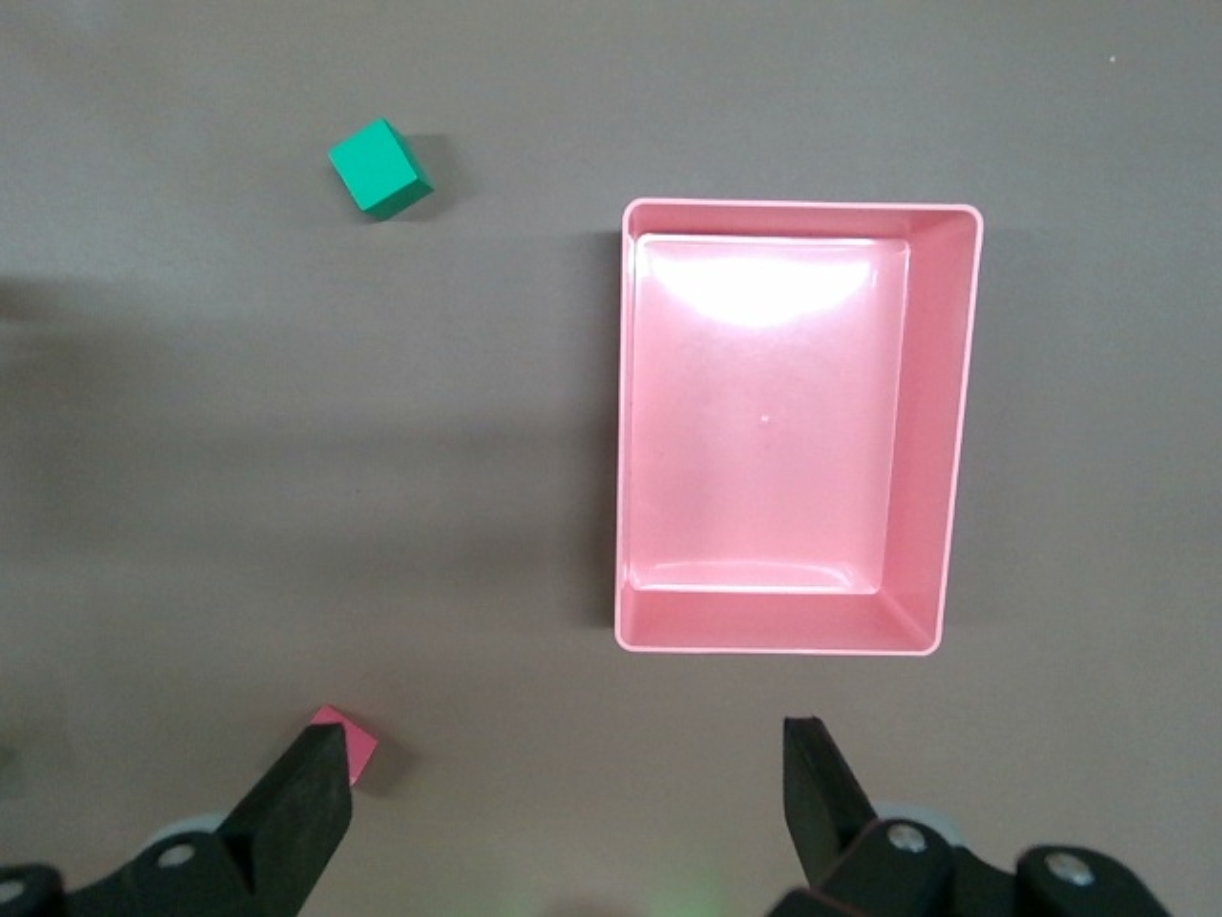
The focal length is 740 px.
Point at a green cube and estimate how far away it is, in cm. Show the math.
Pixel: (384, 176)
Opposite edges: (348, 189), (412, 152)
Size in pixels = √((412 − 348)² + (189 − 152)²) = 74 px
Physical size ≈ 5.5 cm
Distance from the camera = focal length × physical size / size in pixels = 740 × 5.5 / 74 = 55.0 cm
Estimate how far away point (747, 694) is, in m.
0.659
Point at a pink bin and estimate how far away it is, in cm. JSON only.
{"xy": [799, 333], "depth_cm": 59.8}
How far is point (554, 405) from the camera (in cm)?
61.3
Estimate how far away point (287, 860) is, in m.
0.121
